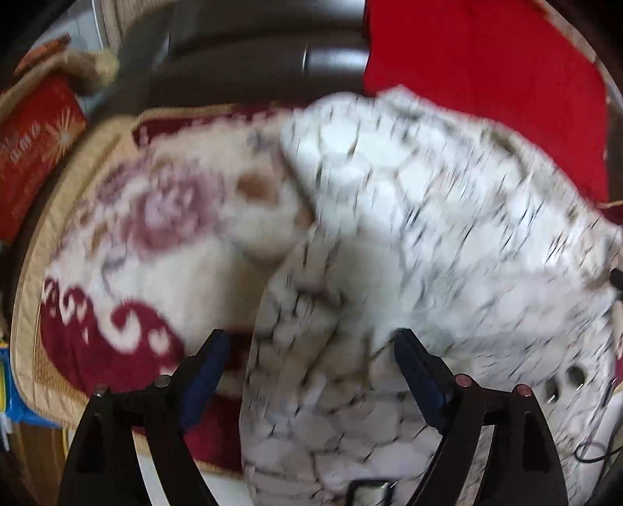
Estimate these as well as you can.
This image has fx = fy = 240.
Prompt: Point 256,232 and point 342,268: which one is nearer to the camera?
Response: Point 342,268.

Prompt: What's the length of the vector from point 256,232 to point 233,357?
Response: Around 0.095 m.

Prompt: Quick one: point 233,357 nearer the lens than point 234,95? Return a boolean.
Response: True

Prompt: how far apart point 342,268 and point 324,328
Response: Around 0.033 m.

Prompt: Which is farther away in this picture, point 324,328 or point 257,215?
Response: Point 257,215.

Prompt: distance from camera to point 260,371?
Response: Around 0.119 m.

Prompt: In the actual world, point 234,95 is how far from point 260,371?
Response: Around 0.474 m.

